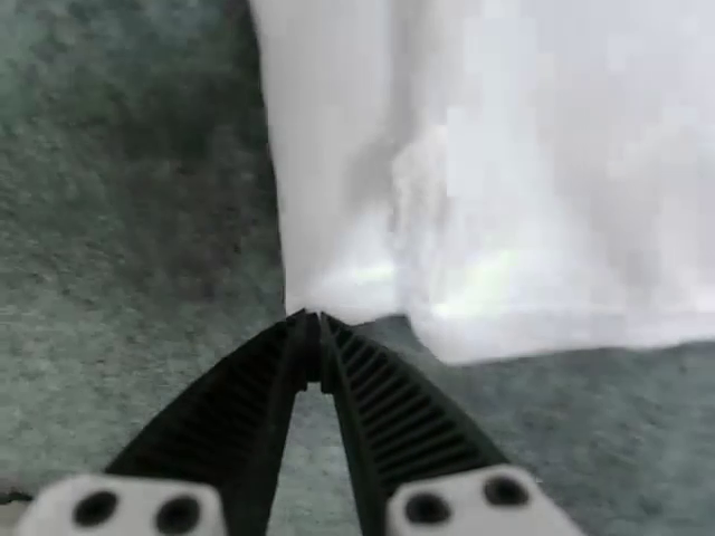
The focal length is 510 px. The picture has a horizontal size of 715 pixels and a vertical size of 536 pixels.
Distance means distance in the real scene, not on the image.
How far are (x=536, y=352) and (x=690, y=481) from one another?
79 millimetres

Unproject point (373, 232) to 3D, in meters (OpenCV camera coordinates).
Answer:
(0.005, -0.007, 0.124)

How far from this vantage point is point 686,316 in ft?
0.406

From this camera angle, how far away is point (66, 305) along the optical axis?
0.502 ft

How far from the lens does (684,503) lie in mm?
170

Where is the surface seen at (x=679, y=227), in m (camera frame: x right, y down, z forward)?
(0.072, -0.008, 0.111)

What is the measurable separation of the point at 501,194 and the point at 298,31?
0.055 m

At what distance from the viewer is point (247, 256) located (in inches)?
5.30

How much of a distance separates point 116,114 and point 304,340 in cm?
6.7

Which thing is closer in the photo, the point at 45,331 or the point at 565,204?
the point at 565,204

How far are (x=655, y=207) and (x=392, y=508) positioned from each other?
8.4 centimetres

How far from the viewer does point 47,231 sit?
13.7 cm

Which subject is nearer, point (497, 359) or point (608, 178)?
point (608, 178)

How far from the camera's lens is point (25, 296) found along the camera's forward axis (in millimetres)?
153

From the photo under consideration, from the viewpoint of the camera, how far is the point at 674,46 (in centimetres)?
9.2

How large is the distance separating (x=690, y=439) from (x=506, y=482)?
10.7cm

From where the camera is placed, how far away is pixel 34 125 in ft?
0.392

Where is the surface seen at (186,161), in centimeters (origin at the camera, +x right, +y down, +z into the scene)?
(-3.9, -2.4, 12.0)

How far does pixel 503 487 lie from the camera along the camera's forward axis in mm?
80

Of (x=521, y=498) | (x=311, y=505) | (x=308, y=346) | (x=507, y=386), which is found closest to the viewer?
(x=521, y=498)

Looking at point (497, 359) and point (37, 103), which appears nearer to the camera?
point (37, 103)

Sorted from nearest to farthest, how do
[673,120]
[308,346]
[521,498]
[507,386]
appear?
[521,498]
[673,120]
[308,346]
[507,386]

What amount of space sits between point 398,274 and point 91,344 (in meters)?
0.103
